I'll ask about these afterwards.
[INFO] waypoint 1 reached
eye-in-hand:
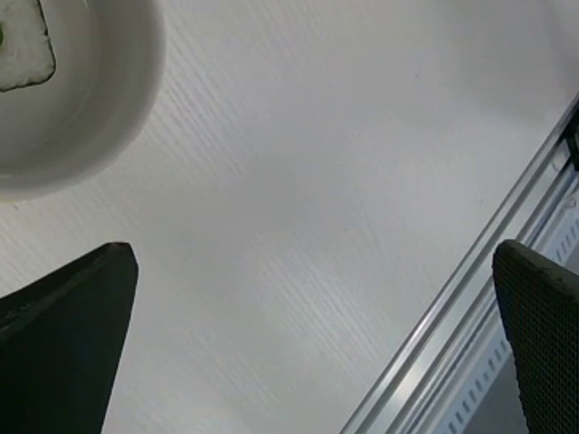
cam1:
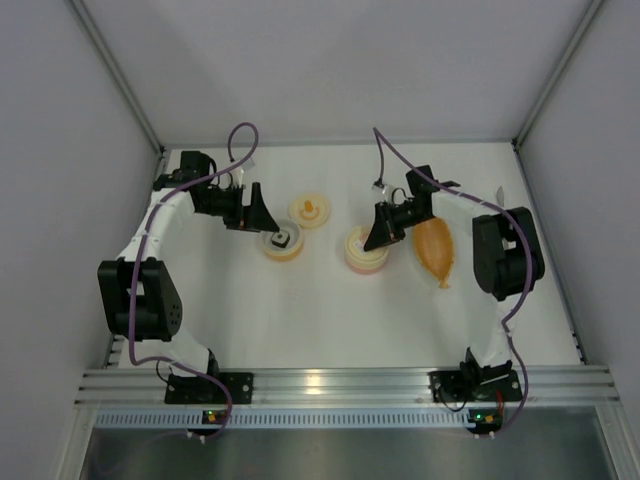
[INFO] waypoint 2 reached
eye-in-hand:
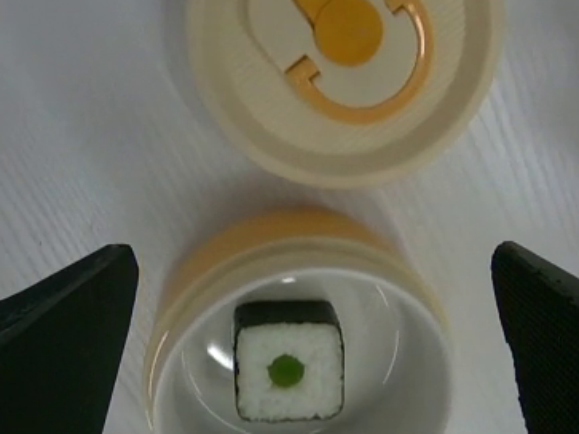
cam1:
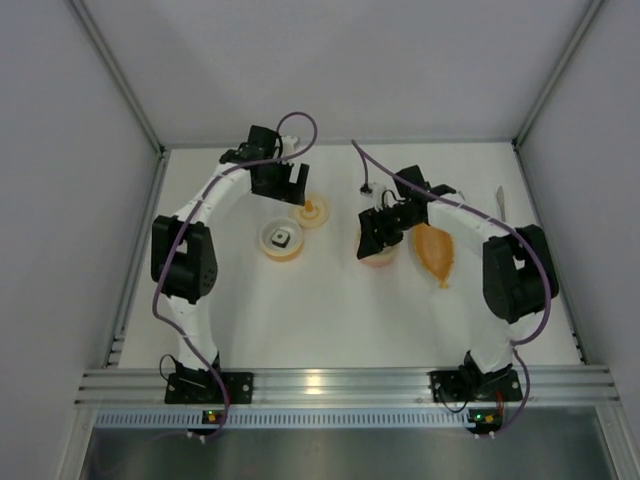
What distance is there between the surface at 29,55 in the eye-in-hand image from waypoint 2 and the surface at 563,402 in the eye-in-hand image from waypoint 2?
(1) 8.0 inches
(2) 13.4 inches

1

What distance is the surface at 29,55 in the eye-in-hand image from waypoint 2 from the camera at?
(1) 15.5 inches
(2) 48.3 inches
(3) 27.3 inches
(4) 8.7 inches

4

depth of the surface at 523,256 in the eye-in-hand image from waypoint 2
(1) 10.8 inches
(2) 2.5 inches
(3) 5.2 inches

3

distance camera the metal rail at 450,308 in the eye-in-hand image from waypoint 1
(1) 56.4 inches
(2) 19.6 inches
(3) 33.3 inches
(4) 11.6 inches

2

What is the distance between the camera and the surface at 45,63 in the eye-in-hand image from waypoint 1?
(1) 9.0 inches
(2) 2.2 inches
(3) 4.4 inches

1

